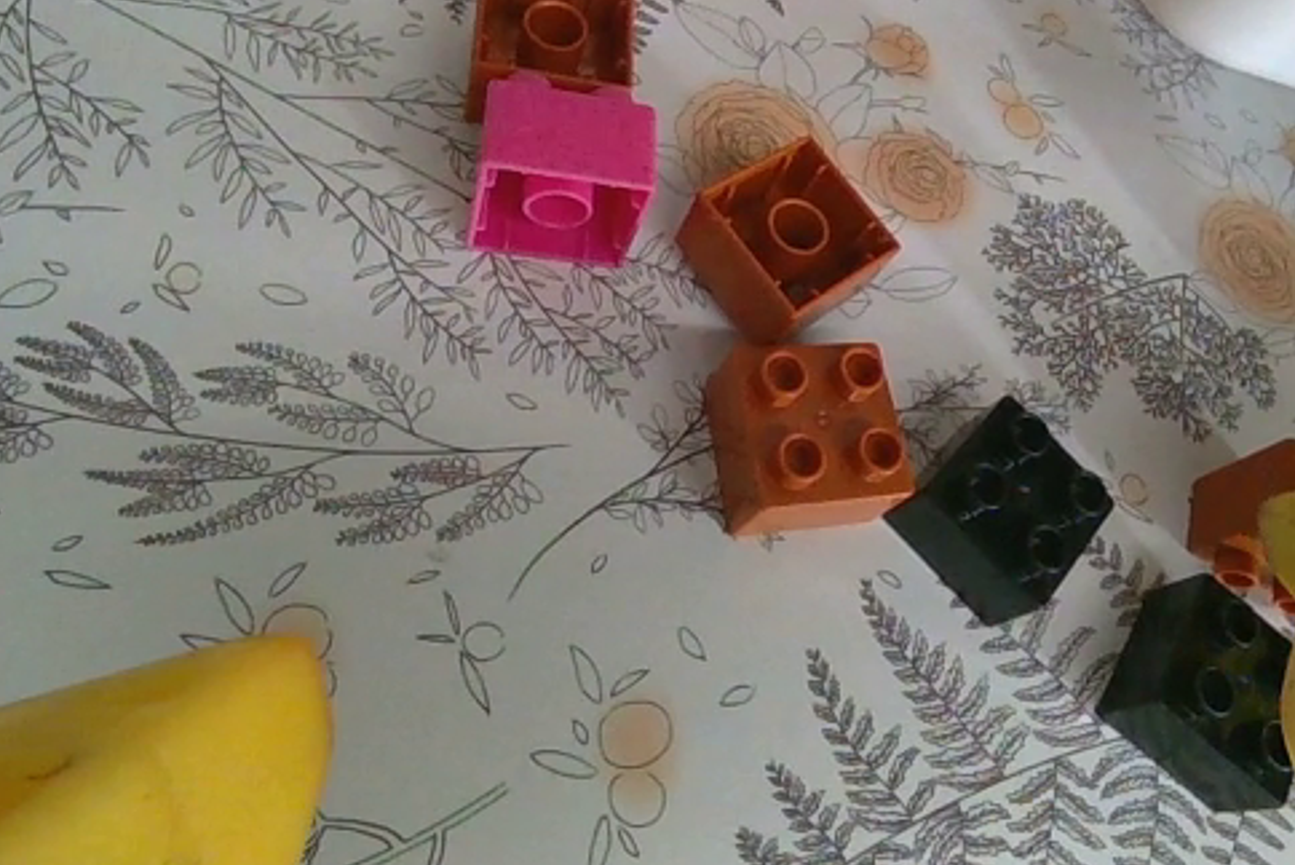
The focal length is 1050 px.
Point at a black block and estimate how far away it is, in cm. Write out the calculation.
Location: (1194, 689)
Endpoints: (1160, 763), (1272, 630)
Apparent size = sqrt((1272 - 1160)**2 + (763 - 630)**2) = 174 px
True size ~ 3.5 cm
Distance from the camera = focal length * true size / apparent size = 1050 * 3.5 / 174 = 21.1 cm
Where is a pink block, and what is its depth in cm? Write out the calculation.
Location: (565, 159)
Endpoints: (478, 157), (654, 181)
Apparent size = sqrt((654 - 478)**2 + (181 - 157)**2) = 178 px
True size ~ 3.1 cm
Distance from the camera = focal length * true size / apparent size = 1050 * 3.1 / 178 = 18.3 cm
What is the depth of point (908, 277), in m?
0.244
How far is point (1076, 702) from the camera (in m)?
0.210
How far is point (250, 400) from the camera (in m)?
0.181
